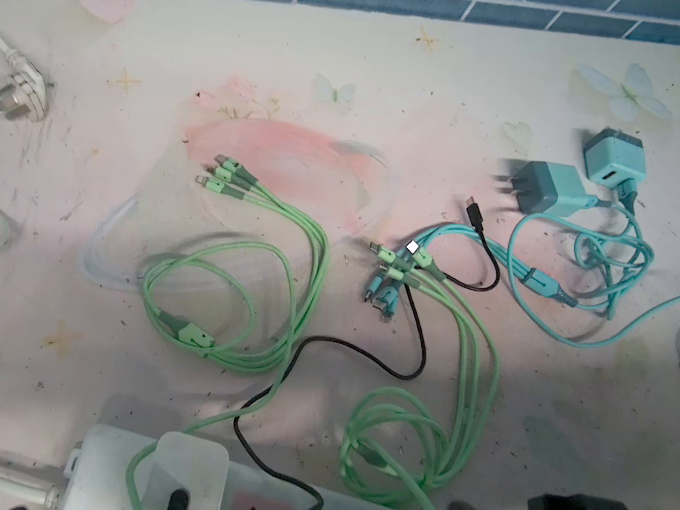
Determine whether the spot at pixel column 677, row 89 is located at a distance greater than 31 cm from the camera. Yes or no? yes
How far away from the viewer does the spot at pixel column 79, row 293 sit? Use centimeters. 24.6 cm from the camera.
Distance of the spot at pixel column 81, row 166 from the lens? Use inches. The spot at pixel column 81, row 166 sits about 11.2 in away.
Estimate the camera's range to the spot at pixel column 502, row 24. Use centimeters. Somewhere near 61.6 cm.
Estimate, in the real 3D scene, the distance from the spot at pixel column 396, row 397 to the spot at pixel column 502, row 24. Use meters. Close to 0.503 m.
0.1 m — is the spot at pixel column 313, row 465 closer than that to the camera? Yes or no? no
